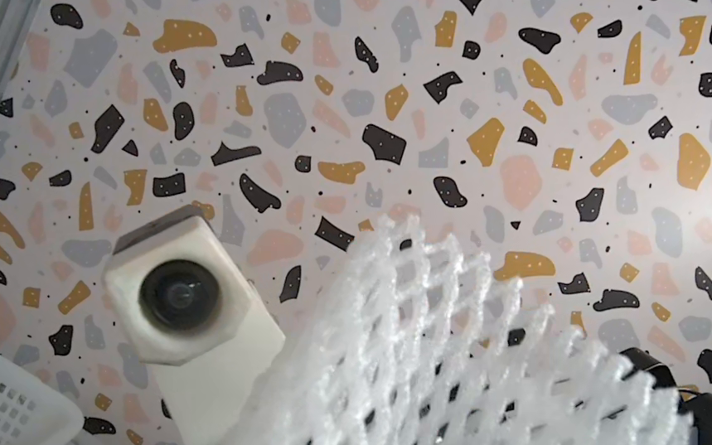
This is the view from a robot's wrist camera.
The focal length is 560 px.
Operator: I want to know how far point (467, 170) is from the camera.
A: 180.9 in
B: 52.4 in
C: 97.4 in
D: 28.2 in
Robot: D: 28.2 in
Operator: Tell me the depth offset from point (50, 434) to point (710, 207).
A: 3.5 in
B: 6.8 in
Robot: B: 6.8 in
Operator: distance camera point (150, 9)
A: 3.9 in
B: 15.1 in
C: 7.7 in
D: 29.6 in
Robot: D: 29.6 in
